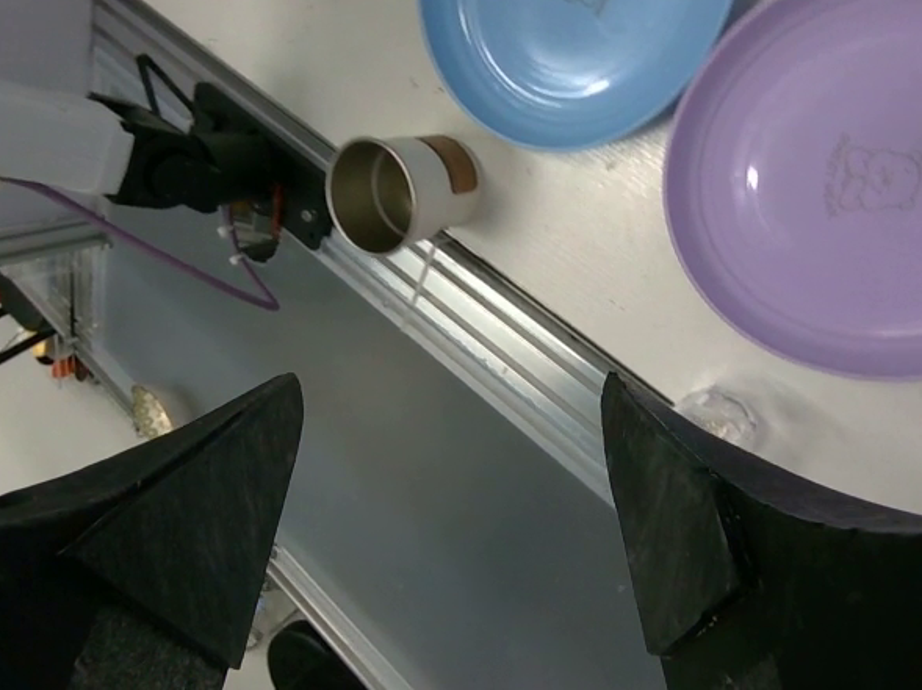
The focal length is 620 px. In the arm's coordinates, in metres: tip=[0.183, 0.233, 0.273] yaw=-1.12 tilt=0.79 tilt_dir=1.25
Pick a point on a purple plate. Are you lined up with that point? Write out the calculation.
Purple plate: pixel (811, 174)
Where the gripper would land, going straight down: (735, 212)
Offset right in the picture ≈ 0.035 m
Offset up in the picture ≈ 0.023 m
Picture right, in the arm's axes = (cos(yaw), sin(yaw)) = (cos(-1.12), sin(-1.12)) = (0.436, -0.900)
Picture up, in the arm's axes = (-sin(yaw), cos(yaw)) = (0.900, 0.436)
Move = offset right × picture right + offset up × picture up = 0.035 × (0.436, -0.900) + 0.023 × (0.900, 0.436) = (0.036, -0.021) m
New position = tip + move = (0.183, 0.233) + (0.036, -0.021) = (0.219, 0.212) m
Length of the move = √(0.036² + (-0.021)²) = 0.042 m
Lined up (within 0.02 m)? 0.042 ≥ 0.02, so no
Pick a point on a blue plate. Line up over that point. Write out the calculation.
Blue plate: pixel (564, 41)
Where the gripper would land, going straight down: (735, 212)
Offset right in the picture ≈ -0.113 m
Offset up in the picture ≈ 0.092 m
Picture right, in the arm's axes = (cos(yaw), sin(yaw)) = (cos(-1.12), sin(-1.12)) = (0.436, -0.900)
Picture up, in the arm's axes = (-sin(yaw), cos(yaw)) = (0.900, 0.436)
Move = offset right × picture right + offset up × picture up = -0.113 × (0.436, -0.900) + 0.092 × (0.900, 0.436) = (0.034, 0.142) m
New position = tip + move = (0.183, 0.233) + (0.034, 0.142) = (0.217, 0.375) m
Length of the move = √(0.034² + 0.142²) = 0.146 m
Lined up before moving (within 0.02 m)? 0.146 ≥ 0.02, so no
